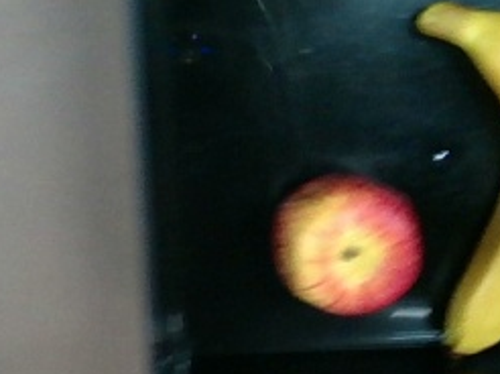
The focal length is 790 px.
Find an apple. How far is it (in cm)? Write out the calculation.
Position in the image: (348, 234)
Edge pixels: (273, 243), (421, 243)
Size in the image = 421 - 273 = 148 px
True size ~ 7.3 cm
Distance = focal length * true size / size in the image = 790 * 7.3 / 148 = 39.0 cm
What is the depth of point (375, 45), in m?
0.423
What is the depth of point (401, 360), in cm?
45.8
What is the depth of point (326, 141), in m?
0.437
